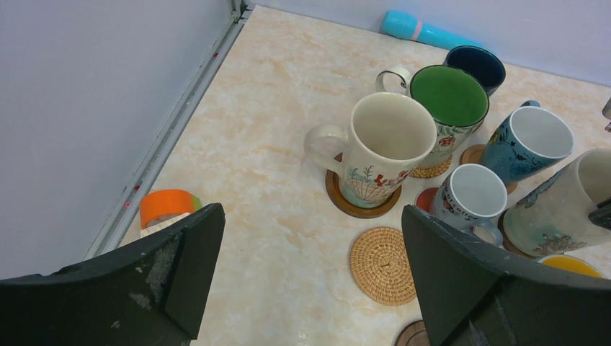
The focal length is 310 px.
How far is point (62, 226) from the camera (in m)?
0.374
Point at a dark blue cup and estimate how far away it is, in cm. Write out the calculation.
Position in the image: (470, 58)
Endpoints: (453, 49), (502, 83)
Apparent size = sqrt((502 - 453)**2 + (83 - 49)**2) = 60 px
Actual size ~ 8.7 cm
Depth = focal length * actual size / apparent size = 310 * 8.7 / 60 = 45.0 cm
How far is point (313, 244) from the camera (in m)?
0.408
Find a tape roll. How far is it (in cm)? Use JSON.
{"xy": [166, 203], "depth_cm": 36.4}
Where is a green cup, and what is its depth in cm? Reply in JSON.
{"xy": [444, 89], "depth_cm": 42.5}
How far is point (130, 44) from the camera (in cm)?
40.6
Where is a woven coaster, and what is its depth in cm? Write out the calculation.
Position in the image: (380, 269)
Endpoints: (371, 228), (389, 305)
Apparent size = sqrt((389 - 371)**2 + (305 - 228)**2) = 79 px
Actual size ~ 9.6 cm
Depth = focal length * actual size / apparent size = 310 * 9.6 / 79 = 37.7 cm
